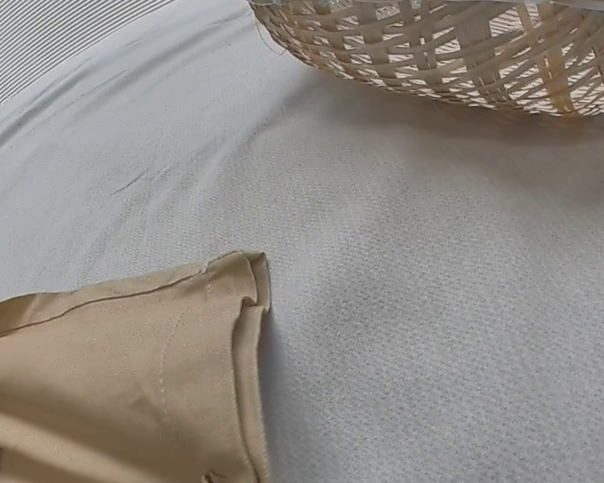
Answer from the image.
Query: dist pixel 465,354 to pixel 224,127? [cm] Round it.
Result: I'd say 20 cm.
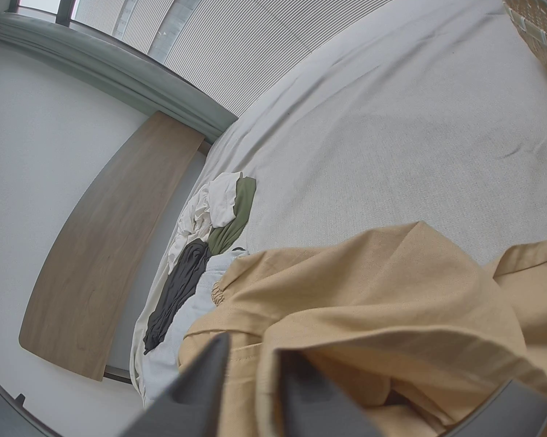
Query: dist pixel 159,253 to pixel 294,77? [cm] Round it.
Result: I'd say 98 cm.
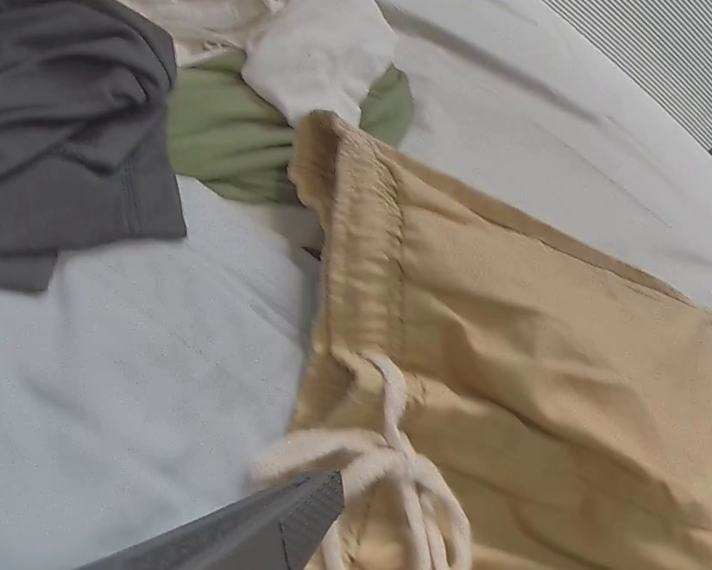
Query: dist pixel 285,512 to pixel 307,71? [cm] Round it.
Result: I'd say 24 cm.
